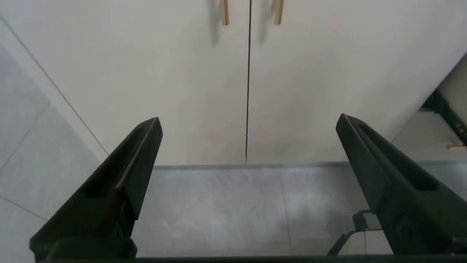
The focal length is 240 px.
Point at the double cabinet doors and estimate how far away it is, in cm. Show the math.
Position in the image: (329, 87)
Edge pixels: (53, 82), (439, 82)
Apparent size = 439 − 53 = 386 px
Physical size ≈ 76.4 cm
Depth = focal length × physical size ÷ apparent size = 240 × 76.4 ÷ 386 = 47.5 cm
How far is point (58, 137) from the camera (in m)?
0.54
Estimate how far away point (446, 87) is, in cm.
53.5
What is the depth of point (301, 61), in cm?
41.8
